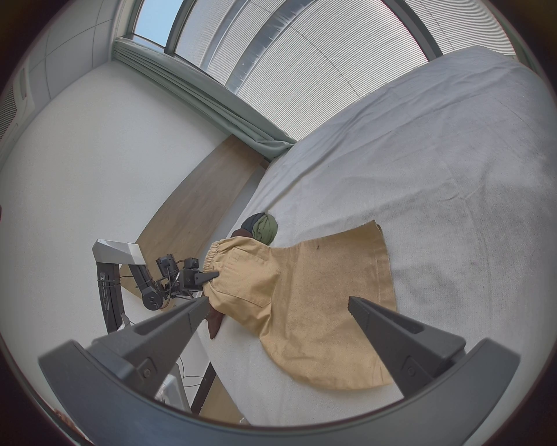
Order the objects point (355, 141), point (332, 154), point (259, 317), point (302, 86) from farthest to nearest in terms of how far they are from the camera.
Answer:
point (302, 86)
point (332, 154)
point (355, 141)
point (259, 317)

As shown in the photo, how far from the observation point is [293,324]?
254mm

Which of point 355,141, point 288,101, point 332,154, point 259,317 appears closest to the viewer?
point 259,317

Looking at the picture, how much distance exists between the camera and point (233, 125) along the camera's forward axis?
1.133 meters

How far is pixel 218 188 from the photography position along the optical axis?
1.081 meters

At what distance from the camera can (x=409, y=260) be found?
0.538ft

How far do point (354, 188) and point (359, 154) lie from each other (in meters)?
0.149

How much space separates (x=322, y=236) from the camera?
0.333 metres

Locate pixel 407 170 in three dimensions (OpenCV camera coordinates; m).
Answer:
(0.262, -0.108, 0.235)

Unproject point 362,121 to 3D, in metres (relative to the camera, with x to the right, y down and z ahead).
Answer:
(0.358, -0.432, 0.510)

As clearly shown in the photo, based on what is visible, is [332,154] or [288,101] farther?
[288,101]

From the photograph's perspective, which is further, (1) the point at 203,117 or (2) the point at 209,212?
(1) the point at 203,117

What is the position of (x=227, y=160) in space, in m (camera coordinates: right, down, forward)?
(-0.428, -0.531, 1.179)

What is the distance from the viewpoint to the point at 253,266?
35.8 centimetres

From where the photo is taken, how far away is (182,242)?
85.3 cm

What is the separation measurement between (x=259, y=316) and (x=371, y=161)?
46.4 centimetres

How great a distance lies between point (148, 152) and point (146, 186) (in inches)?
11.42

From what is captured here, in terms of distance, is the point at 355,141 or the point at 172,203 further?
the point at 172,203

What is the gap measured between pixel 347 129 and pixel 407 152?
0.401 metres

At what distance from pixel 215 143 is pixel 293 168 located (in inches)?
33.55

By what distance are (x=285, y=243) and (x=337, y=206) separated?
0.587 ft

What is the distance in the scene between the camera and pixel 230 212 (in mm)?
1110

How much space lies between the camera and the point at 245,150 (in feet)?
4.285
